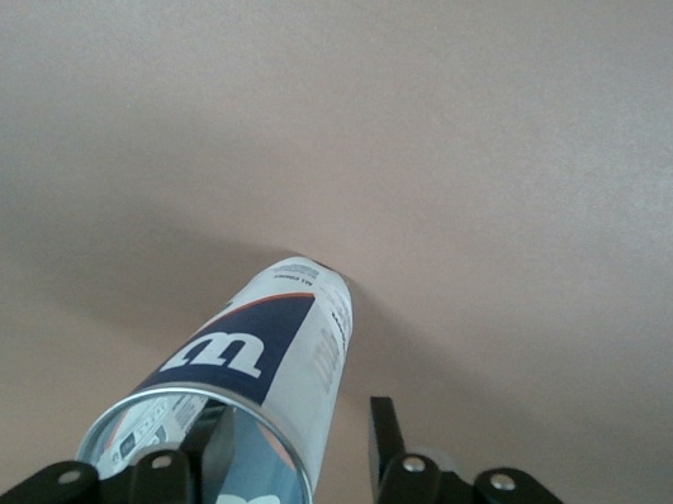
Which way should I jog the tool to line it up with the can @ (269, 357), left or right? left
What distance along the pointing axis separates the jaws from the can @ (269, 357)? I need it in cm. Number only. 2.2
